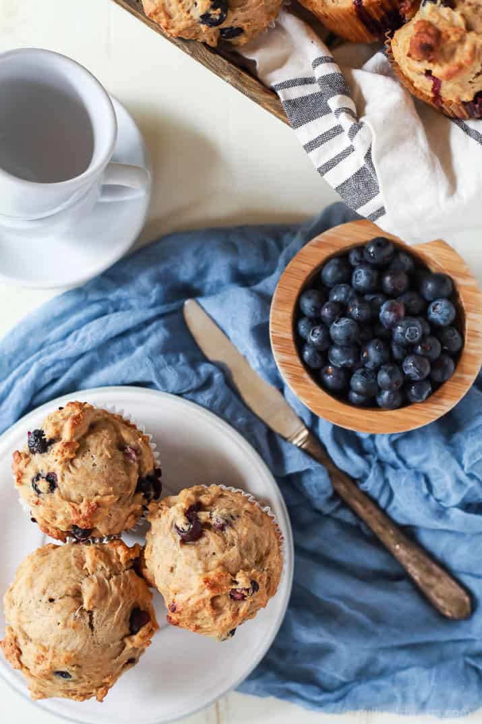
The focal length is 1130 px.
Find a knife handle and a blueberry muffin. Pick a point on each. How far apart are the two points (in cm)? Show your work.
Knife handle: pixel (396, 541), depth ~ 59.1 cm
Blueberry muffin: pixel (213, 559), depth ~ 52.6 cm
Gap across the image ~ 9.4 cm
Depth gap = 59.1 - 52.6 = 6.5 cm
Distance = sqrt(gap across the image**2 + depth gap**2) = sqrt(9.4**2 + 6.5**2) = 11.4 cm
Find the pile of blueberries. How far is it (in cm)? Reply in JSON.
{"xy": [379, 326], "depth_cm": 55.5}
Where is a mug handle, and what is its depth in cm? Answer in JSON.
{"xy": [124, 182], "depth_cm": 54.3}
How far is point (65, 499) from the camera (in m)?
0.530
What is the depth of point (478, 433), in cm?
57.8
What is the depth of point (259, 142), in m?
0.606
